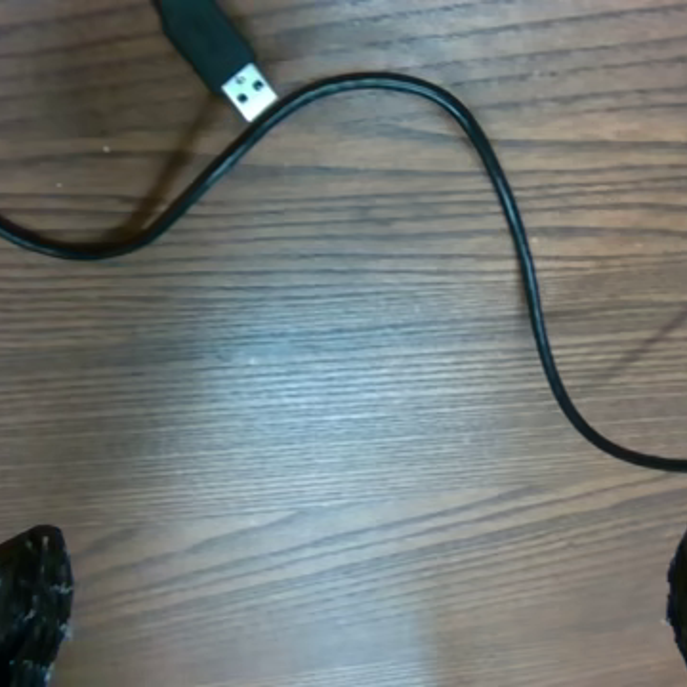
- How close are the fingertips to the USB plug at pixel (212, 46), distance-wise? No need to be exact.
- 15 centimeters
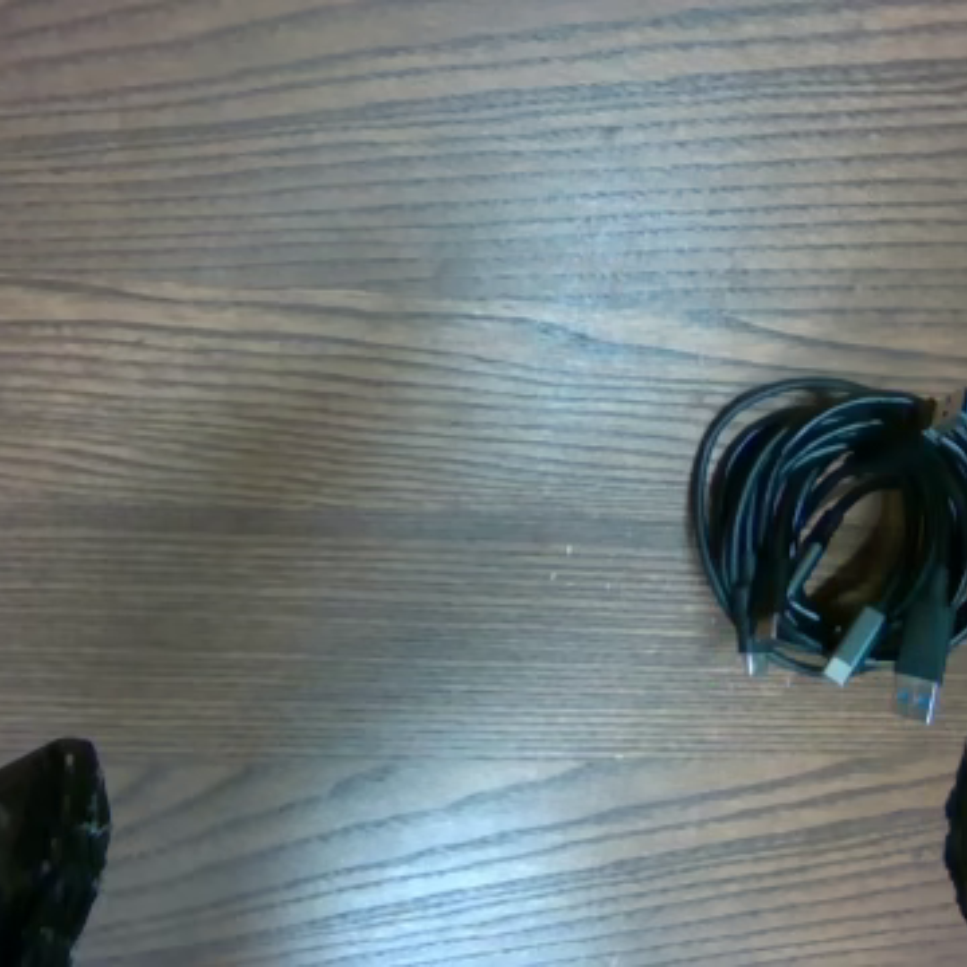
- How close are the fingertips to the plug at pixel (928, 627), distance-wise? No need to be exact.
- 22 centimeters
